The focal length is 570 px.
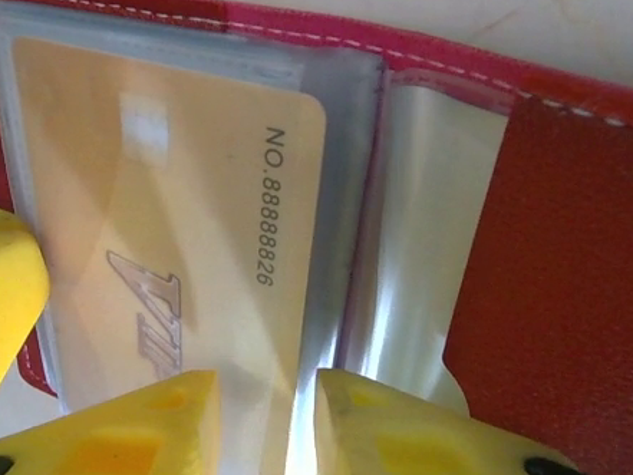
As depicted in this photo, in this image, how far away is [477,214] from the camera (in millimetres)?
73

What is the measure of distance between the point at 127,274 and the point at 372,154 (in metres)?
0.05

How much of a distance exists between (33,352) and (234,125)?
0.310 feet

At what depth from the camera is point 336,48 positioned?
7.2 centimetres

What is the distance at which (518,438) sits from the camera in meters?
0.07

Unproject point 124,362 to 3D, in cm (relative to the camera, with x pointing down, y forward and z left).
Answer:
(2.4, 10.8, 3.7)

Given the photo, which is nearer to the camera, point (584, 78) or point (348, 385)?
point (584, 78)

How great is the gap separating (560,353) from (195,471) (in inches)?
1.88

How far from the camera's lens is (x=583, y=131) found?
0.209 ft

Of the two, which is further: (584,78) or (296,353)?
(296,353)

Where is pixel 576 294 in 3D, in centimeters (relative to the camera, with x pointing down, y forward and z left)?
(0.7, 7.1, -3.1)

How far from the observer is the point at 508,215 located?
0.07m

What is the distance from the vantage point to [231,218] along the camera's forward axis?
80 mm

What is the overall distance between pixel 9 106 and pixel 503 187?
79 millimetres

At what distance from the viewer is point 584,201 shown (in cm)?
6.6

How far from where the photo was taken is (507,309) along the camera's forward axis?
0.250 ft

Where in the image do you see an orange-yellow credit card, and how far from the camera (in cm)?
(164, 213), 8.5 cm
